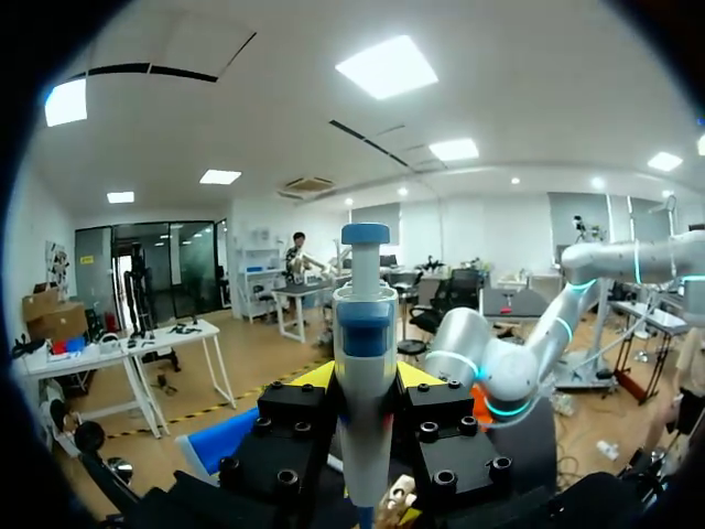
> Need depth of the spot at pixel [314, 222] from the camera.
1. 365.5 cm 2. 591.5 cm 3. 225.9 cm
2
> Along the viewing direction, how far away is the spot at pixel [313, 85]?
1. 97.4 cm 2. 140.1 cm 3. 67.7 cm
2
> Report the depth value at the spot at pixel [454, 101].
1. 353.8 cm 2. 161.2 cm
2
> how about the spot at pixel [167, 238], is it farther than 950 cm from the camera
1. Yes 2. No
2
